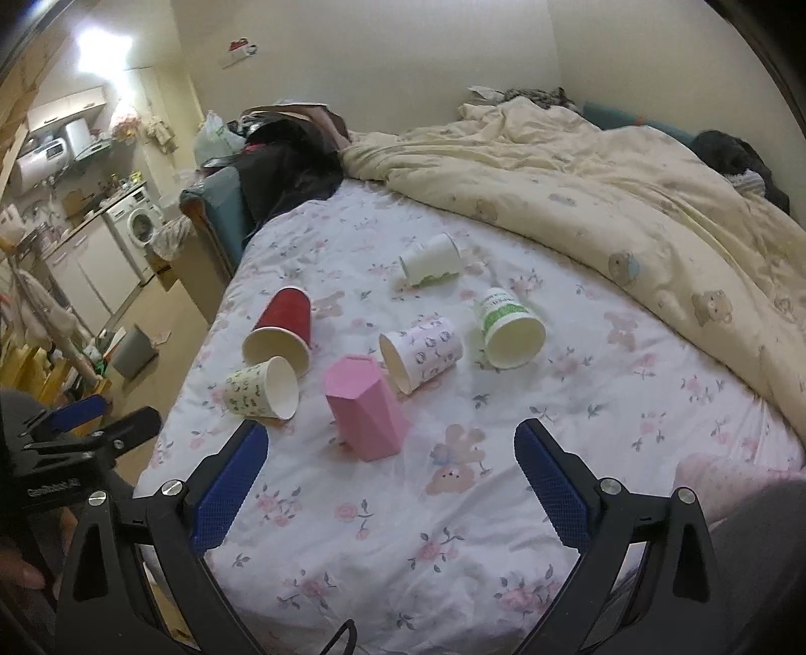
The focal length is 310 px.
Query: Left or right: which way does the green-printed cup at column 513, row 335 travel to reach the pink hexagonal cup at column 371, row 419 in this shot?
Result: left
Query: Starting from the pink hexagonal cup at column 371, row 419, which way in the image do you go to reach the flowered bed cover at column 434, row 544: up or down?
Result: down
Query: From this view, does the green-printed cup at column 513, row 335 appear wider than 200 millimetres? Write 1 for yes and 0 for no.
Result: 0
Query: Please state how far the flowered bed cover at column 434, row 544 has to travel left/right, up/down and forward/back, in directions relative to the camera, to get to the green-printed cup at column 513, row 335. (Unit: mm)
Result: right 95, up 166, forward 107
